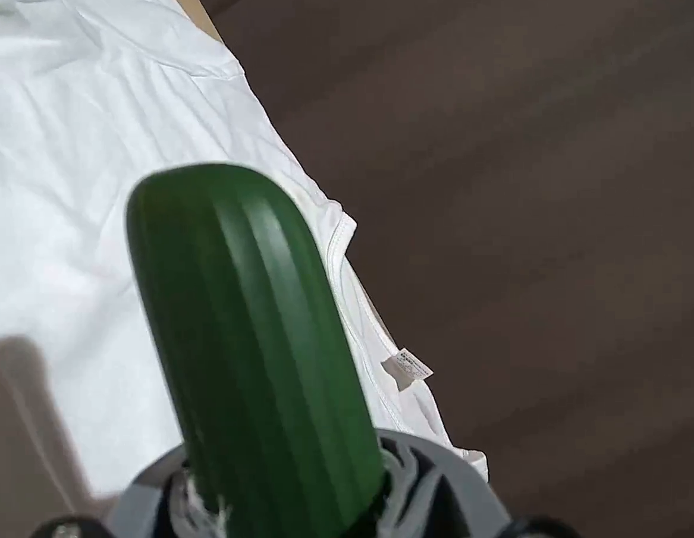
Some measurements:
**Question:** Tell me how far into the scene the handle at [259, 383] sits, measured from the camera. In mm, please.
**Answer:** 87mm.

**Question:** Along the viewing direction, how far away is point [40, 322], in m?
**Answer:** 0.131m.

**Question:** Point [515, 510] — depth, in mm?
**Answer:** 1085mm.

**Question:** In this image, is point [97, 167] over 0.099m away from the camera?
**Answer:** Yes.

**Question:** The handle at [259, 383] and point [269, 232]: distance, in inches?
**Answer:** 0.9in.

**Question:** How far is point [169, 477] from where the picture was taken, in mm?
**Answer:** 98mm.

